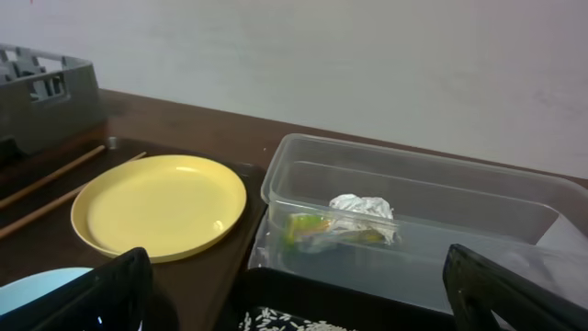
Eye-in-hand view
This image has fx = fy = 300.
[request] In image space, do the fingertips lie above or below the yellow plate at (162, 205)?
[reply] Below.
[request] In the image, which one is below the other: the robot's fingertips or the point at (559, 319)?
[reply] The point at (559, 319).
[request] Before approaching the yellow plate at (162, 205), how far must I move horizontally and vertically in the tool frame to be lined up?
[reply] Left by 158mm / down by 123mm.
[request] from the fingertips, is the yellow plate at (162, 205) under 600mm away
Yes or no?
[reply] Yes.
